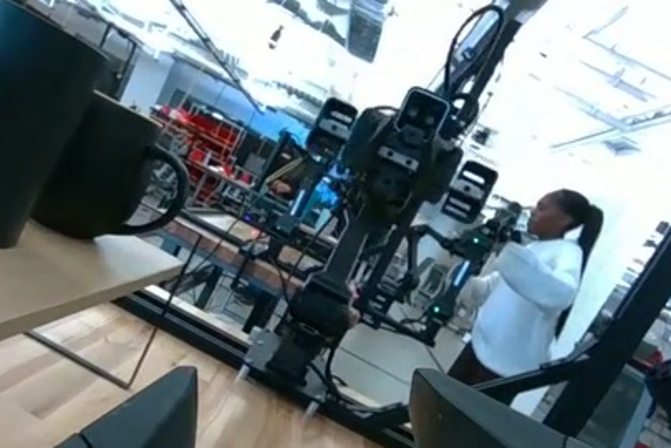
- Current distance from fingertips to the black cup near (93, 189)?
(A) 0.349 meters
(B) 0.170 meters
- (A)
